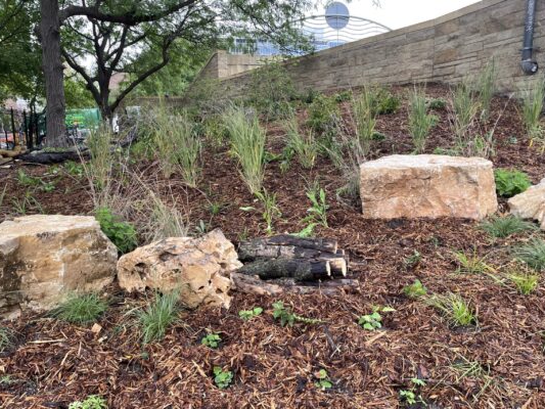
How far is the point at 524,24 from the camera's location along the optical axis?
5.60 meters

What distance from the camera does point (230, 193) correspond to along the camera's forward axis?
3.61m

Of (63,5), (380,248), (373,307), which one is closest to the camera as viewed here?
(373,307)

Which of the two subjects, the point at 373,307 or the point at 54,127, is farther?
the point at 54,127

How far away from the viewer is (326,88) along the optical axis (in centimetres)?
986

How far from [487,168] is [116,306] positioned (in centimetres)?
251

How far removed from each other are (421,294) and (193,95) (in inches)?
385

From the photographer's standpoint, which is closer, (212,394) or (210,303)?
(212,394)

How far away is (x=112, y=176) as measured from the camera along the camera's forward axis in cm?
419

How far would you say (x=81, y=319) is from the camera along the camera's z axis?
6.84 feet

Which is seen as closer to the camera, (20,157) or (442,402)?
(442,402)

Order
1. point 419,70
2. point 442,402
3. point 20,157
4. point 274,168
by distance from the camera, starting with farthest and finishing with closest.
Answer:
point 419,70, point 20,157, point 274,168, point 442,402

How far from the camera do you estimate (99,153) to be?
3.77 m

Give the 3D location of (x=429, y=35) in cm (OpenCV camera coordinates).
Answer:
(263, -283, 727)

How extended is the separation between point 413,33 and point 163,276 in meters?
7.03

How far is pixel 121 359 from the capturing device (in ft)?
6.01

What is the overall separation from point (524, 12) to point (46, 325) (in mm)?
6360

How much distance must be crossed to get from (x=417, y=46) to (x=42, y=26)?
6.05m

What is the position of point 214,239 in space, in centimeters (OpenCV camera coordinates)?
(-31, 19, 237)

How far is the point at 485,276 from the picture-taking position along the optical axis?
7.43 ft

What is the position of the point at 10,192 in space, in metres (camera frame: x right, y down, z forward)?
(-2.38, -0.11, 4.05)

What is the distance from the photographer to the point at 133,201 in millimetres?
3239

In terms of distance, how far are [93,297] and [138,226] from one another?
0.89 m
